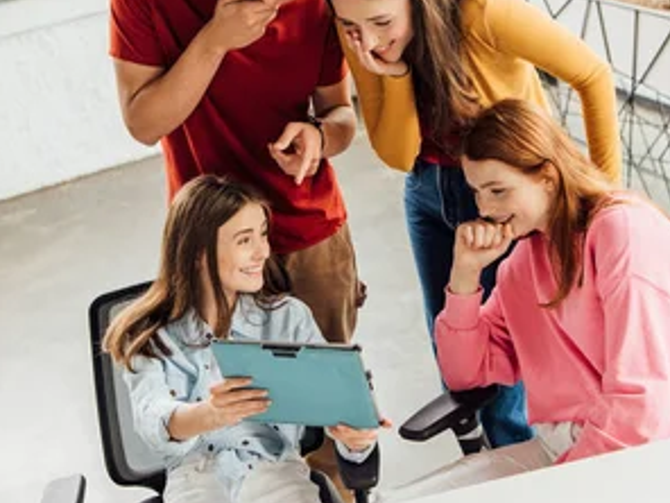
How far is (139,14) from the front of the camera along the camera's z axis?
2.17 metres

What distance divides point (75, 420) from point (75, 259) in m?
1.27

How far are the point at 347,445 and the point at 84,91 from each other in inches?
151

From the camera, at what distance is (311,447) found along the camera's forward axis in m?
2.31

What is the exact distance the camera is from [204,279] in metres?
2.24

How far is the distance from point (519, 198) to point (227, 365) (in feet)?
1.78

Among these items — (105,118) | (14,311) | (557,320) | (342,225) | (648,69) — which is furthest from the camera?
(105,118)

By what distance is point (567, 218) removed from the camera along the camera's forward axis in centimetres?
200

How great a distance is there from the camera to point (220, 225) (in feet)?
7.16

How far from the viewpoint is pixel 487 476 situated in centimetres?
216

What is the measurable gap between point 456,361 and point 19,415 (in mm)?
1955

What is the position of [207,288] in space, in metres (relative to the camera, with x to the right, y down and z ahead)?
(-0.23, 0.07, 2.24)

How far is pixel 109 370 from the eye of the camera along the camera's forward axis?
2.29 meters

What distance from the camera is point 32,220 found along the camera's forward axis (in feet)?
17.5

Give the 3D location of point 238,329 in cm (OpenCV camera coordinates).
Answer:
(-18, 14, 229)

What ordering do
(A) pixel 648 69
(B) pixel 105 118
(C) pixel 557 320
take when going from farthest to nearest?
(B) pixel 105 118, (A) pixel 648 69, (C) pixel 557 320

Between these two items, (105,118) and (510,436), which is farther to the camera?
(105,118)

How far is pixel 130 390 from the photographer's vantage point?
2228mm

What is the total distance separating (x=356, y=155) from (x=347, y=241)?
2811 mm

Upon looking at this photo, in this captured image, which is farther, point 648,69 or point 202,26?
point 648,69

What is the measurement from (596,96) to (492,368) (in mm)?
536

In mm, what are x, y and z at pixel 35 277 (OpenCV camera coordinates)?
(-1138, 98, 4738)

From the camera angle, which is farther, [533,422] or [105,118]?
[105,118]
